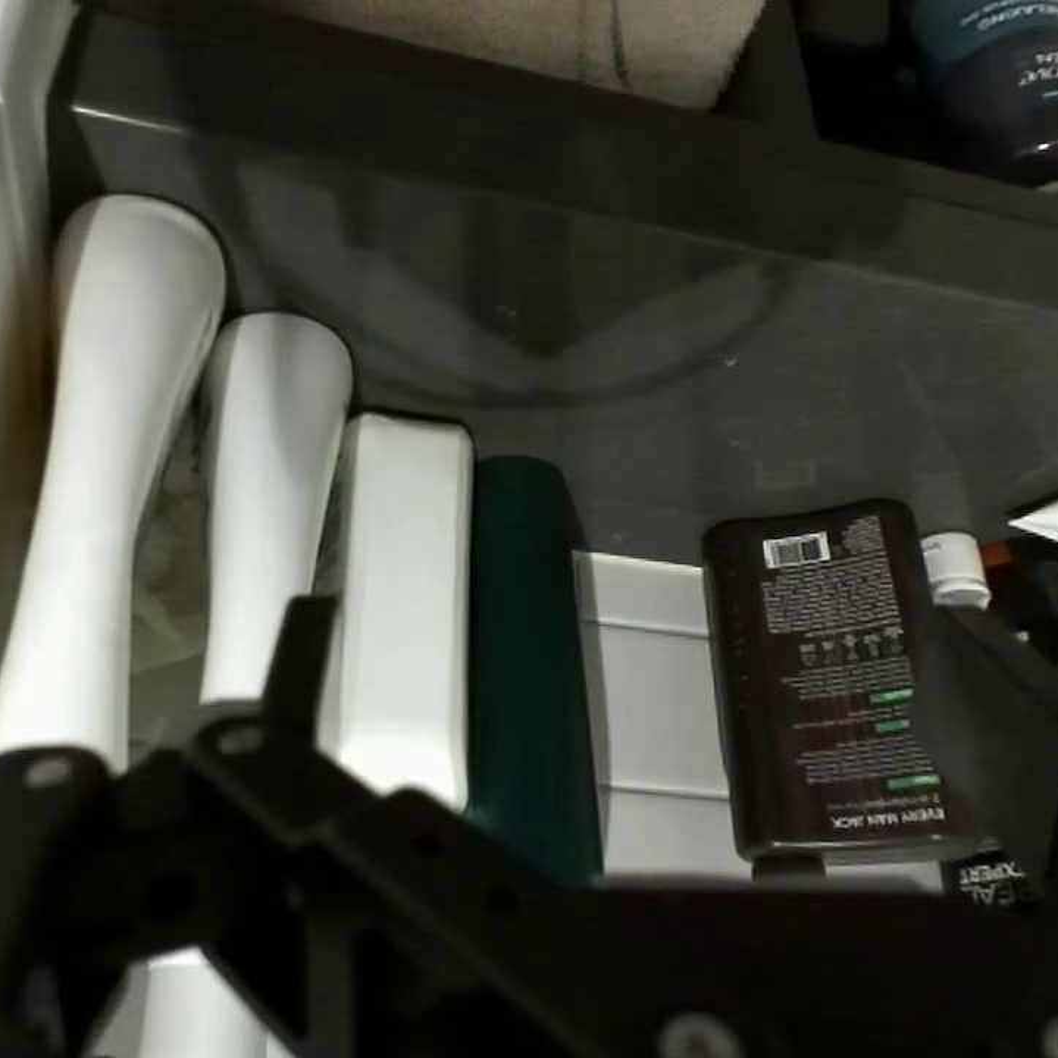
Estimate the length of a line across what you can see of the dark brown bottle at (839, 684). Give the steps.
Real size ≈ 13.4 cm
Endpoints: (814, 512), (864, 855)
Size in pixels = √((864 − 814)² + (855 − 512)²) = 347 px
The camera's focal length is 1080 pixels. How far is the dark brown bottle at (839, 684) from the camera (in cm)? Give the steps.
Distance from the camera = focal length × real size / size in pixels = 1080 × 13.4 / 347 = 41.7 cm
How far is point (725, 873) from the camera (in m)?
0.439
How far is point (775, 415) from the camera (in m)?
0.384
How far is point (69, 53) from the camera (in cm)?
27.9
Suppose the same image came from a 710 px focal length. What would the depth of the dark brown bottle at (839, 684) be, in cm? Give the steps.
Distance from the camera = focal length × real size / size in pixels = 710 × 13.4 / 347 = 27.4 cm
